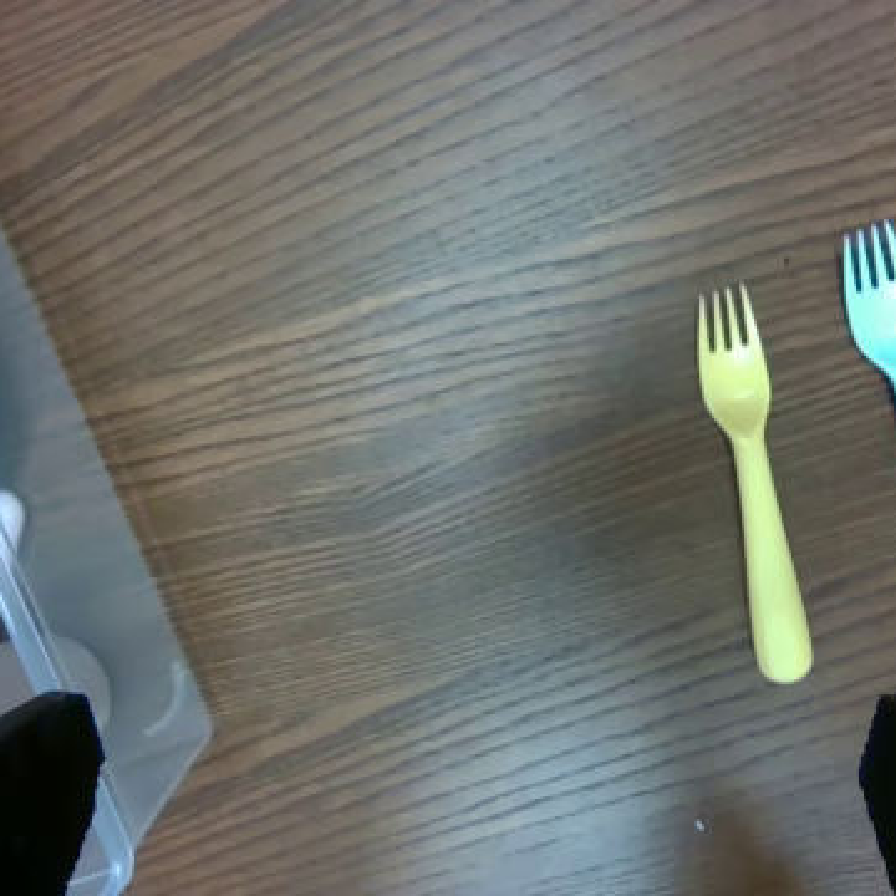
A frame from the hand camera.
Which has fewer pixel columns between it and the image's right edge: the pale blue fork located at (882, 297) or the yellow fork located at (732, 369)?
the pale blue fork
From the viewpoint of someone looking back toward the camera, is the pale blue fork located at (882, 297) right of the yellow fork located at (732, 369)?
no
